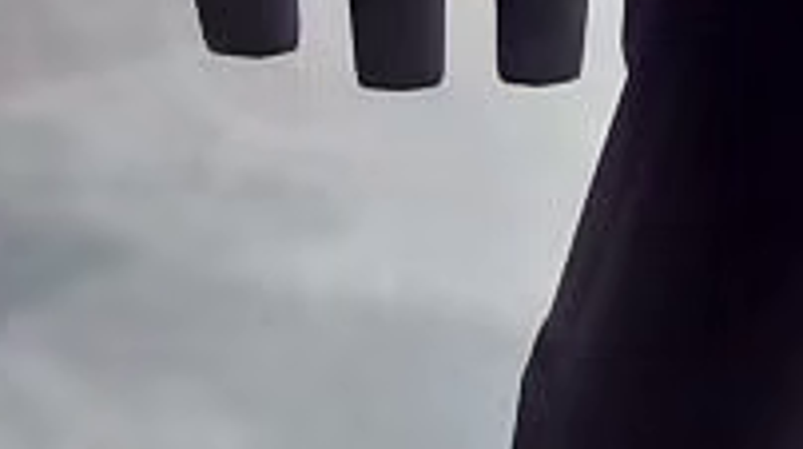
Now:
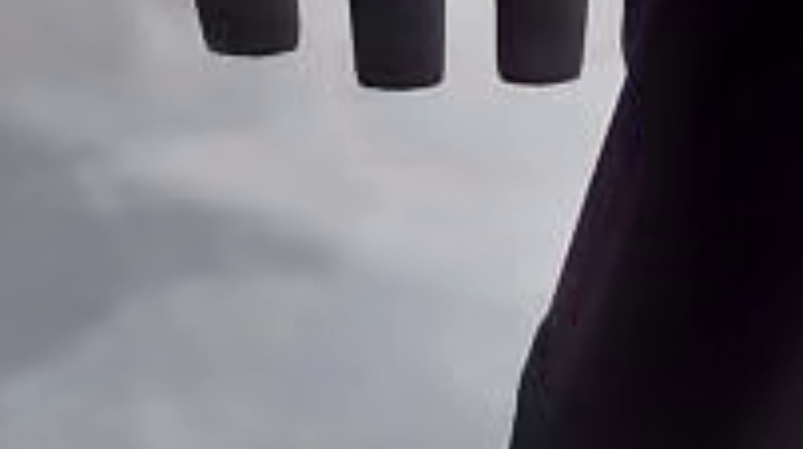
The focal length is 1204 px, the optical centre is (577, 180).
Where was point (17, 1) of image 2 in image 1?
out of view
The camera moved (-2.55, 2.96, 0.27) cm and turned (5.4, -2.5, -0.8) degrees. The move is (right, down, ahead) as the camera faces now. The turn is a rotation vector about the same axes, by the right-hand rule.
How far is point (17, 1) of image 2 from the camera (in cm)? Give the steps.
Same point in image 1: out of view, so can't triangulate
Estimated depth ≈ 41.7 cm
